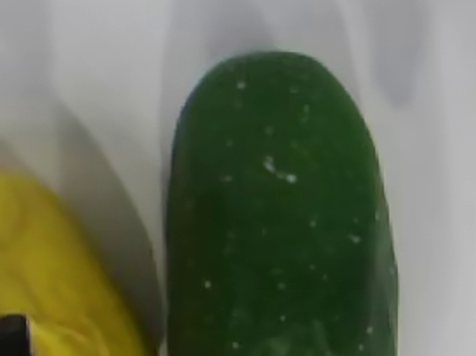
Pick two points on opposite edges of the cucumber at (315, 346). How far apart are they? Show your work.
Actual size ≈ 4.0 cm
Endpoints: (167, 346), (396, 346)
Size in the image = 396 - 167 = 229 px
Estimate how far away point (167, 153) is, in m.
0.173
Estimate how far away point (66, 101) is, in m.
0.172
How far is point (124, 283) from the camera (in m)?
0.181
